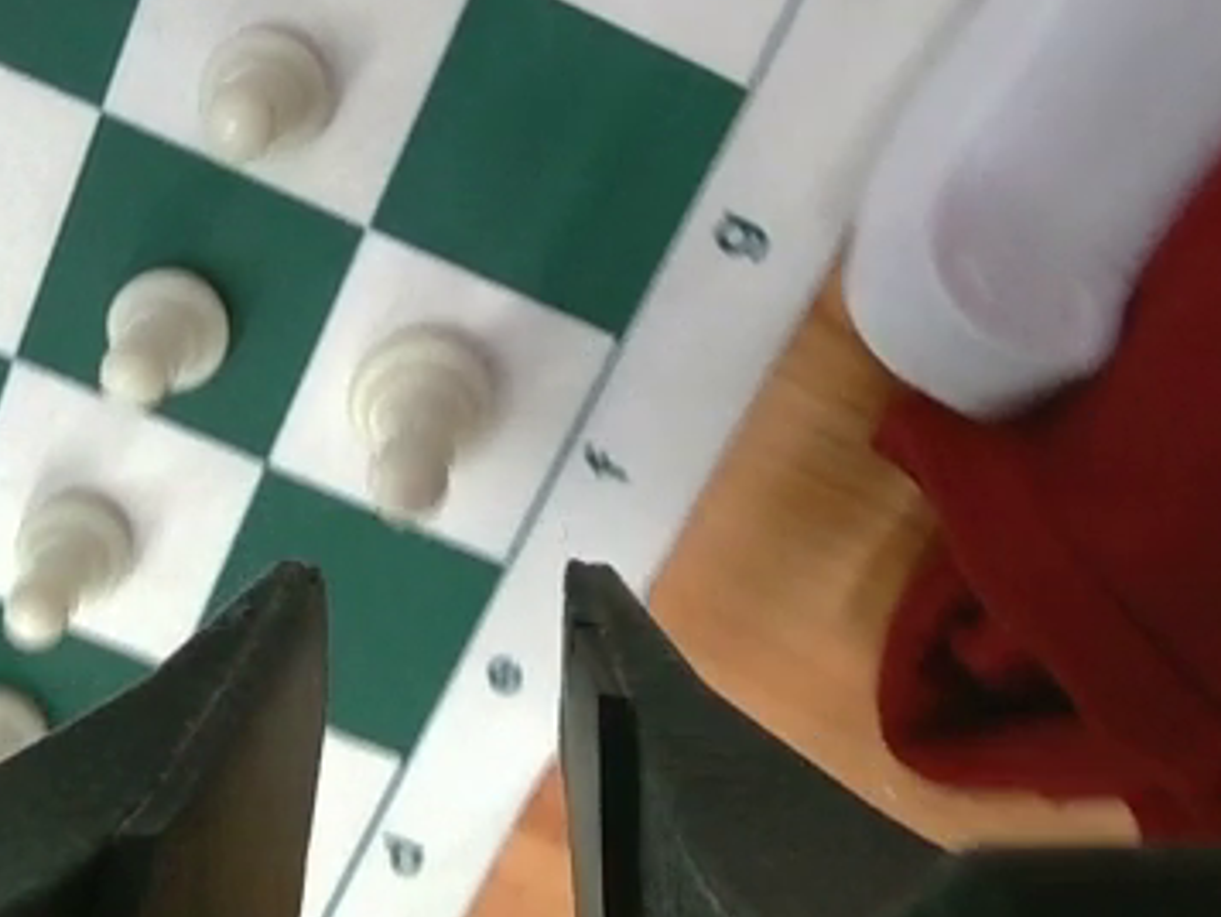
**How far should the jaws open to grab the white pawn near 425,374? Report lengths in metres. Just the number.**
0.018

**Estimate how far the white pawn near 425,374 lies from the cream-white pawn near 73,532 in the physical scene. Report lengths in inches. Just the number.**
2.1

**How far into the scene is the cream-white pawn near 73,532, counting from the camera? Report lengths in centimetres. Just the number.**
20.4

